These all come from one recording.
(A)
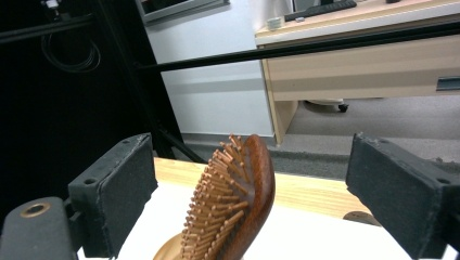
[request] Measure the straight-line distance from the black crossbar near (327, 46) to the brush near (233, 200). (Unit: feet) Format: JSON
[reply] {"estimate_ft": 2.9}
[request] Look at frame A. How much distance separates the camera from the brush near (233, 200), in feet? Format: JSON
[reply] {"estimate_ft": 0.5}
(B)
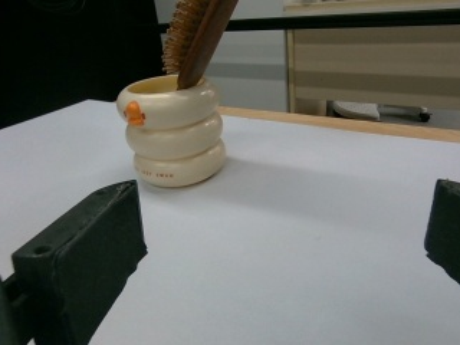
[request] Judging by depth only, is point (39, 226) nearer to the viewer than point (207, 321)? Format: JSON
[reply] {"estimate": false}
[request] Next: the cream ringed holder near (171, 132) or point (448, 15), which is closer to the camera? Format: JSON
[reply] {"estimate": "cream ringed holder near (171, 132)"}
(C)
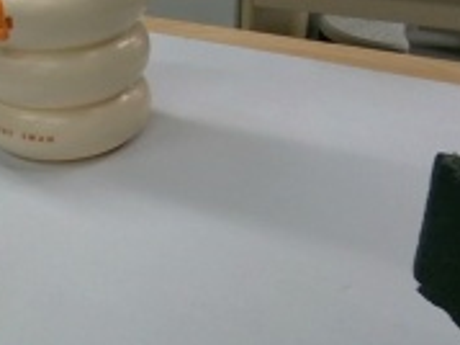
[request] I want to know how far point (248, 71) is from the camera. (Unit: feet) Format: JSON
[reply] {"estimate_ft": 1.4}
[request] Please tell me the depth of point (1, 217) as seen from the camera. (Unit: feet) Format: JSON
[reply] {"estimate_ft": 0.8}
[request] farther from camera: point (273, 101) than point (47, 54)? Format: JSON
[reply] {"estimate": true}
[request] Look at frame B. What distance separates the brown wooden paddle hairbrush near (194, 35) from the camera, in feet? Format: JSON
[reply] {"estimate_ft": 0.9}
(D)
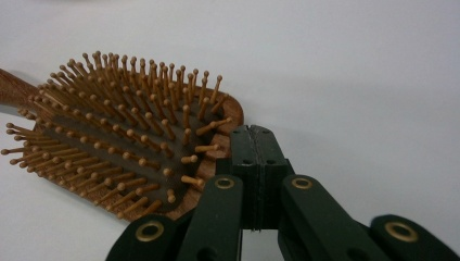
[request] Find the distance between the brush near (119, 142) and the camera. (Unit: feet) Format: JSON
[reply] {"estimate_ft": 0.4}
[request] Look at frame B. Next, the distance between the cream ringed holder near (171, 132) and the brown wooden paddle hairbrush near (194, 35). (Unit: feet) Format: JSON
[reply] {"estimate_ft": 0.3}
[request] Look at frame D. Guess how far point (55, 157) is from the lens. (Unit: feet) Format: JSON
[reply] {"estimate_ft": 0.4}
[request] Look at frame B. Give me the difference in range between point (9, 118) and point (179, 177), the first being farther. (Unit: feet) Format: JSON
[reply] {"estimate_ft": 3.4}
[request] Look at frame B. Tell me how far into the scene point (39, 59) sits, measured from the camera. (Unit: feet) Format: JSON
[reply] {"estimate_ft": 4.5}
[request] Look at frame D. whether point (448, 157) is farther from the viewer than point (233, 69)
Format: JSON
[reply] {"estimate": false}
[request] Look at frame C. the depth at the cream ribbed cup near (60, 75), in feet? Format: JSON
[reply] {"estimate_ft": 0.9}
